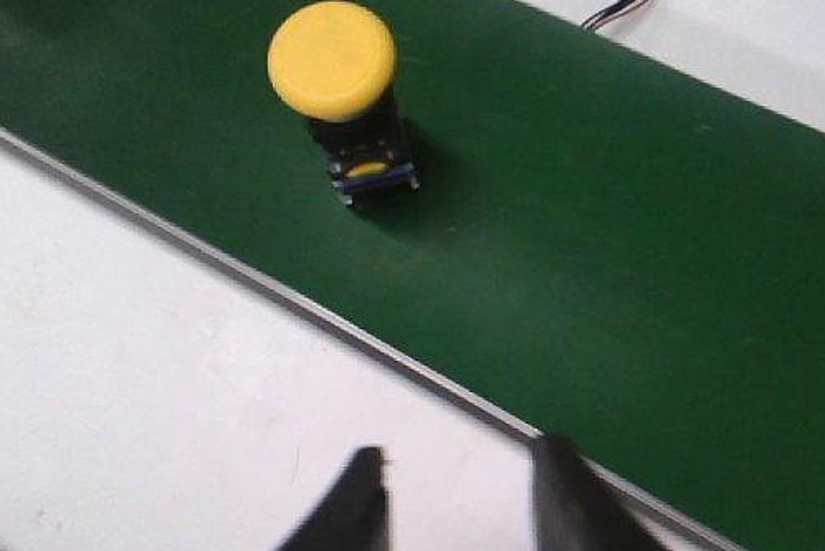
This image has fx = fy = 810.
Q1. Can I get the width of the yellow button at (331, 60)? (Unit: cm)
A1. It's about 3.4 centimeters across.

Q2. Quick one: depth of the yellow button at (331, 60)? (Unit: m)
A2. I'd say 0.220 meters.

